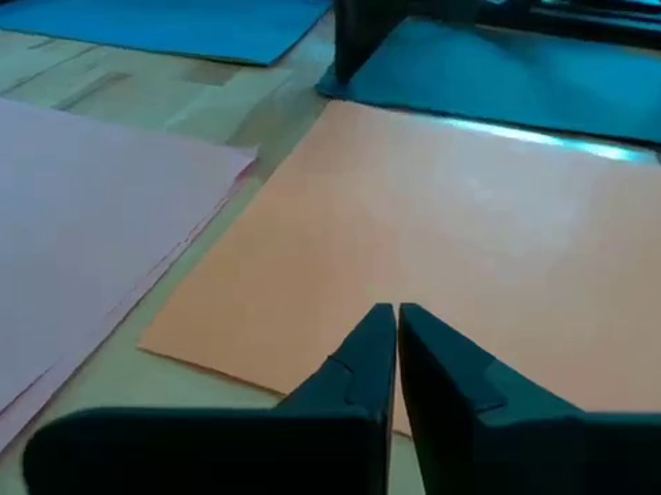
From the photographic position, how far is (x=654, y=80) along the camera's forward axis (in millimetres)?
402

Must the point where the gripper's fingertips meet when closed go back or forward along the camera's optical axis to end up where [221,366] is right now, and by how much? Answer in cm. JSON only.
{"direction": "forward", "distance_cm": 5.3}

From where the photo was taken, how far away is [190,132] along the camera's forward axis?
0.962ft

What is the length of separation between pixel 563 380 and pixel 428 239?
89mm

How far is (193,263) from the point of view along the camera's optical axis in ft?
0.66

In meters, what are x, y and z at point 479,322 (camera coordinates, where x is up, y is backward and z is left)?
(-0.032, -0.185, -0.063)

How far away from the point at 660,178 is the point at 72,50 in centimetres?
46.6

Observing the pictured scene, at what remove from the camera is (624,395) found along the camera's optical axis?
6.40 inches

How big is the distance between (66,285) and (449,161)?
0.22 meters

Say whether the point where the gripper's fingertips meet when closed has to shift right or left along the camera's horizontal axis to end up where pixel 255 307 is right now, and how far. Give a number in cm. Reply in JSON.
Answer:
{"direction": "left", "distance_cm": 4.5}

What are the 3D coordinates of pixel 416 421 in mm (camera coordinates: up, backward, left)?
(-31, -77, -15)

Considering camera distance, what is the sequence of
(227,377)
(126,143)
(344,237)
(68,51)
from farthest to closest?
(68,51)
(126,143)
(344,237)
(227,377)

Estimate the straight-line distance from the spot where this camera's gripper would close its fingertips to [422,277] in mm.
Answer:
99

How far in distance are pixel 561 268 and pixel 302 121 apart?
0.637 feet

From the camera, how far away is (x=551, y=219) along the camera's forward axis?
0.24m

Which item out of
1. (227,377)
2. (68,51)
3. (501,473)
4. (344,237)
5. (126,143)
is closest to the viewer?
(501,473)

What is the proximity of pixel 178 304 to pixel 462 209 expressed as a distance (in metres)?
0.16

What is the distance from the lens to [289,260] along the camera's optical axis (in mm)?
206

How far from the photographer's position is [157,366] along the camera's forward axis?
0.16 metres

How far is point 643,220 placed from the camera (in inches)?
9.81

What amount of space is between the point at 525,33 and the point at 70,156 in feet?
1.52

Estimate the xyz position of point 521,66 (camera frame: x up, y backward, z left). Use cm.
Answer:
(16.8, -40.7, -17.7)

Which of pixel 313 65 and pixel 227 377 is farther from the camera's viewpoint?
pixel 313 65

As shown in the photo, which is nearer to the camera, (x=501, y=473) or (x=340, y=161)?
(x=501, y=473)

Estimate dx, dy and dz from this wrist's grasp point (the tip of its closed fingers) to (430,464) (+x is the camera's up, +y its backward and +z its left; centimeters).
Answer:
(-1.5, 3.9, -0.2)

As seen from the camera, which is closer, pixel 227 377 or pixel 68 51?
pixel 227 377

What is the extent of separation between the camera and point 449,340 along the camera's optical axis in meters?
0.08
